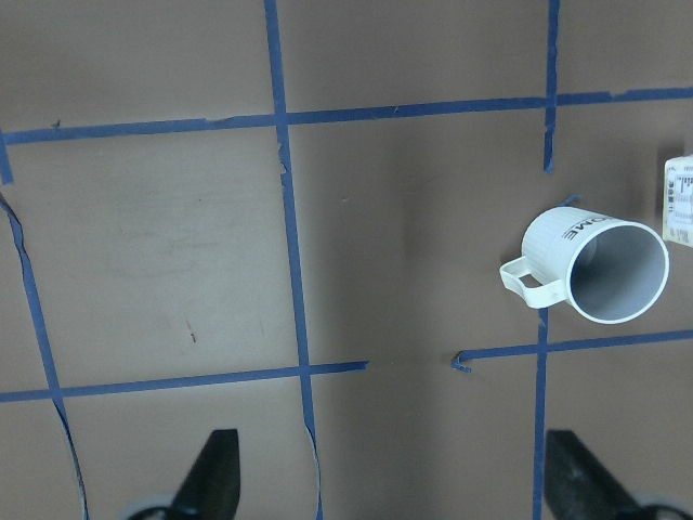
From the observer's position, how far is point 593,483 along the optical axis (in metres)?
0.117

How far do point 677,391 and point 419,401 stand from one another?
280 millimetres

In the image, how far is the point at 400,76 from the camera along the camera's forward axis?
17.15 inches

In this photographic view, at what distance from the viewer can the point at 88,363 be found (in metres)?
0.480

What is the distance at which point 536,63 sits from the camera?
1.447ft

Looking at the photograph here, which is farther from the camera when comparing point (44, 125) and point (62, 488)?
point (62, 488)

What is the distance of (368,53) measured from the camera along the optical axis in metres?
0.429

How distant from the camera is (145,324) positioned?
0.475 metres

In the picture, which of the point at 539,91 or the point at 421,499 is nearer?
the point at 539,91

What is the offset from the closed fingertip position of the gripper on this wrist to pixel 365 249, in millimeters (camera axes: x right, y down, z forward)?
(3, -69, 312)

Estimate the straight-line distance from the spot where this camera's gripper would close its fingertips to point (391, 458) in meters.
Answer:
0.400

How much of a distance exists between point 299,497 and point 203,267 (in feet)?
0.880

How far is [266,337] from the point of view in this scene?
487 millimetres

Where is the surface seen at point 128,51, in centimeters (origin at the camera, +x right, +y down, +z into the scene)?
(-18.3, -17.5, 41.6)

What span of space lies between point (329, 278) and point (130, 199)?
0.630ft

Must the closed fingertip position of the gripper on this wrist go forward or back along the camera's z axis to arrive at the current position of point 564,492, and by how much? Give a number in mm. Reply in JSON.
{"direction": "back", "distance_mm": 28}

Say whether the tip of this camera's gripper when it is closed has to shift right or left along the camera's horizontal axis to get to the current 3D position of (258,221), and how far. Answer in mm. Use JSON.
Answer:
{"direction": "left", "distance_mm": 96}

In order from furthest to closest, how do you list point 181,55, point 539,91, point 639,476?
point 639,476 → point 539,91 → point 181,55

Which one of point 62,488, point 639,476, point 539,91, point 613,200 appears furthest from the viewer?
point 639,476

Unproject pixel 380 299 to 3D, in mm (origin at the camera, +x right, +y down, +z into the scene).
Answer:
(30, 36, 485)

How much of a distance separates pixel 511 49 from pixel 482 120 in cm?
6.4

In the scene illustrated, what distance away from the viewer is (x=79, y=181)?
438mm

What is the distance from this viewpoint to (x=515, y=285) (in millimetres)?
435

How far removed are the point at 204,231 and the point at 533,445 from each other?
40.7 cm

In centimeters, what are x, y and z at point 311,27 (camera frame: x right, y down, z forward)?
(-3.2, -19.7, 42.1)

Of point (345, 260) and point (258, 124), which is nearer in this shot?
point (258, 124)

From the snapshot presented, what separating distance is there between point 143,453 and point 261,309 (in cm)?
19.6
